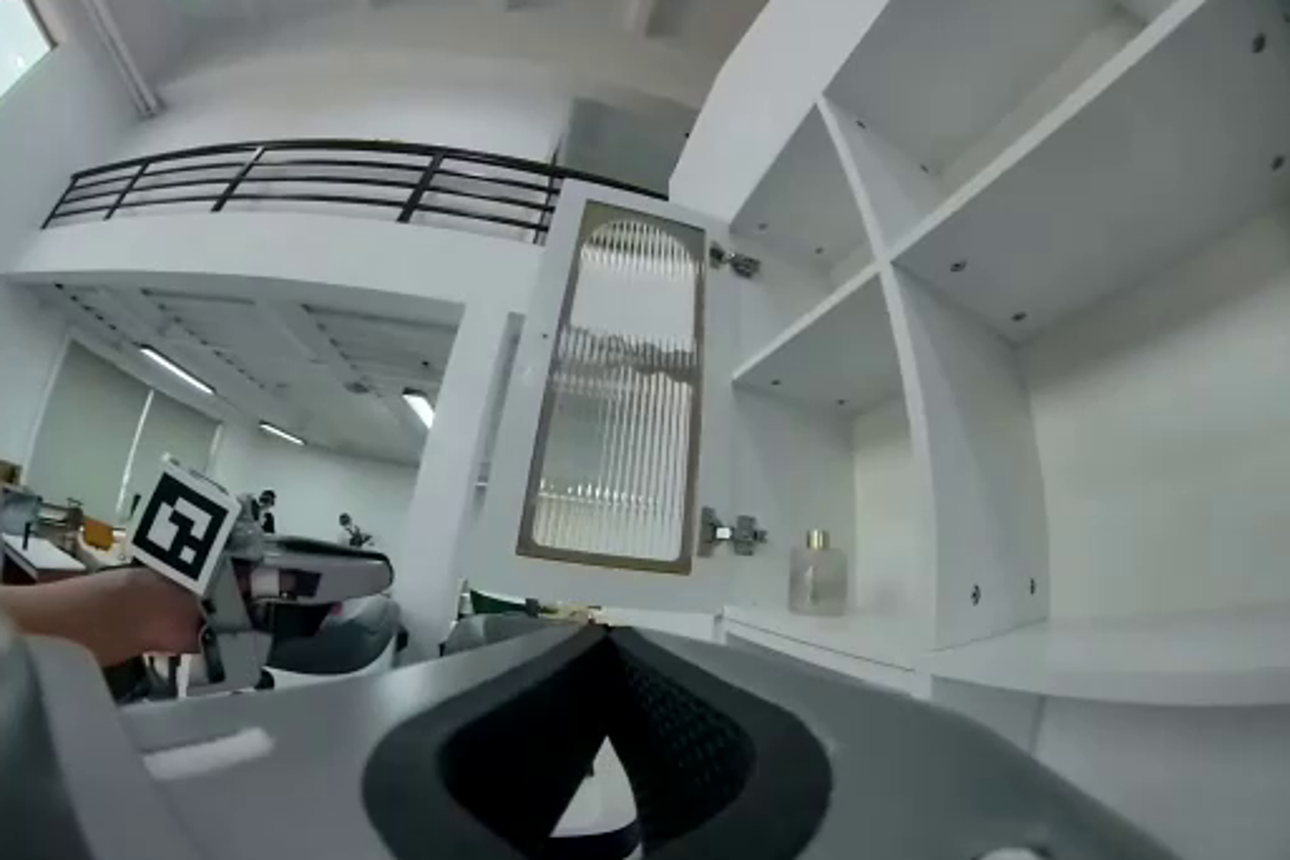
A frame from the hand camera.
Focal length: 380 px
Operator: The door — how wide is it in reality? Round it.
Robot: roughly 0.29 m
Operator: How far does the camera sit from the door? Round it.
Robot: roughly 0.49 m
